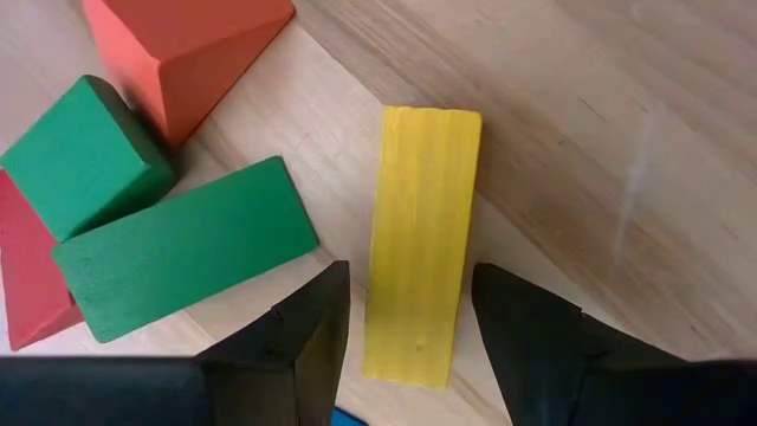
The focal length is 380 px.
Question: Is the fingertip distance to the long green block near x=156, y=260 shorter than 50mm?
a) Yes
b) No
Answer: b)

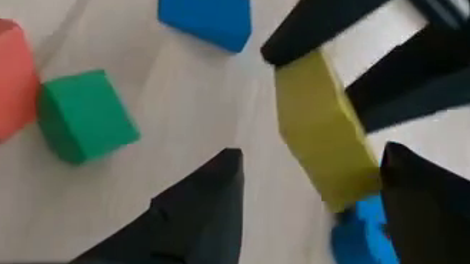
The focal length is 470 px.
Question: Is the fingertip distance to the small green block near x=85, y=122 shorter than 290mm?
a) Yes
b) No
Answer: a)

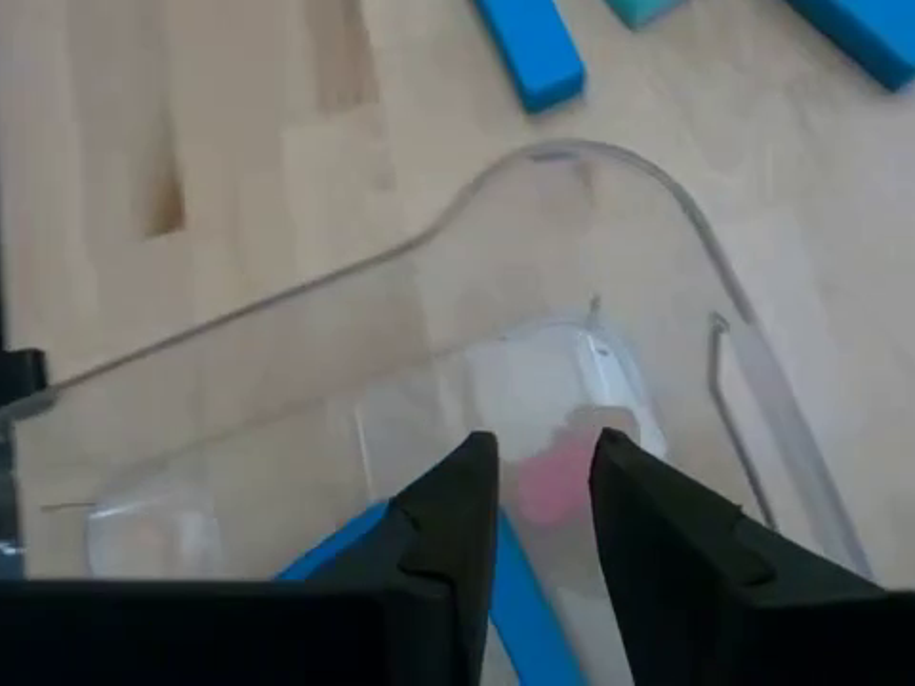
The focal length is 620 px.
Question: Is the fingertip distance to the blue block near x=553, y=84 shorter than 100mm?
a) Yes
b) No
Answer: b)

